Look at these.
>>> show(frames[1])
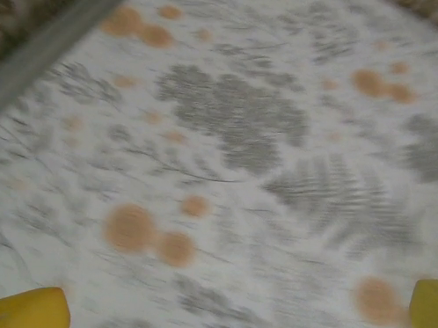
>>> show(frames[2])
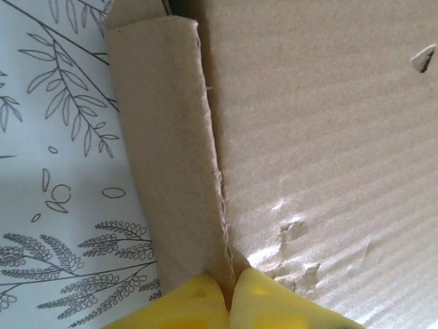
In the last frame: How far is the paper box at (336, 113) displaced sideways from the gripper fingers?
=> 3.1 centimetres to the right.
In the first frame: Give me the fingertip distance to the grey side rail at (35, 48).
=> 33.5 centimetres.
